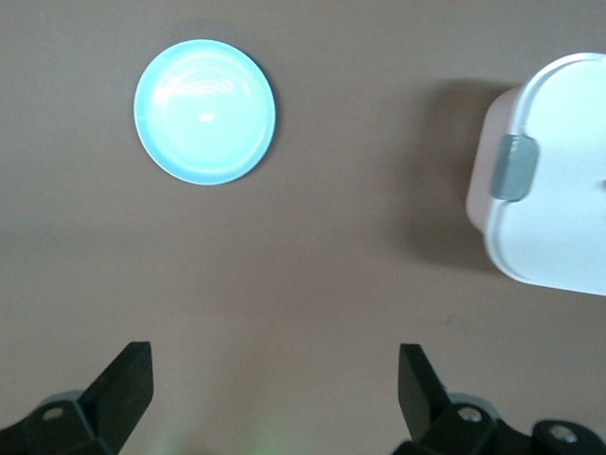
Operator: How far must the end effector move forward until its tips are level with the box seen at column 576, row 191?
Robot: 26.4 cm
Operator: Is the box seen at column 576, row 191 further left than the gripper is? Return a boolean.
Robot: False
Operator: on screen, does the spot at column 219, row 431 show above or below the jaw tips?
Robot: Below
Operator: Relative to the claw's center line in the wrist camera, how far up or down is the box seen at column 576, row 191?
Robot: Up 5.6 cm
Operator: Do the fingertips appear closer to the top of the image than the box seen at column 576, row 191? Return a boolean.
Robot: False
